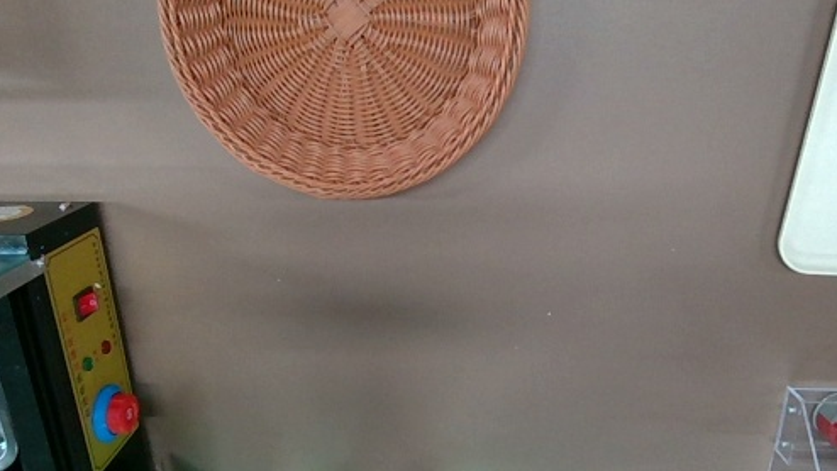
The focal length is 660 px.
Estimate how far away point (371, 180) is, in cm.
57.4
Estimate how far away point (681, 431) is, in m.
0.708
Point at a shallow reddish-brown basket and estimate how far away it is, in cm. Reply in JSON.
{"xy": [343, 24], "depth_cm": 55.8}
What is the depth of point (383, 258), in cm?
65.1
